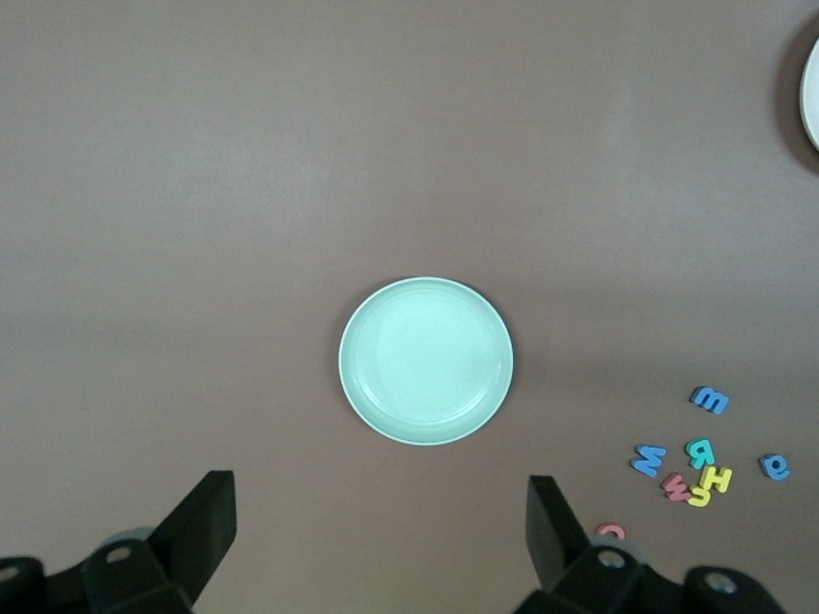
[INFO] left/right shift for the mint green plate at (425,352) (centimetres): right: 2.4
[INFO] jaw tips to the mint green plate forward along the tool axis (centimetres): 42.2
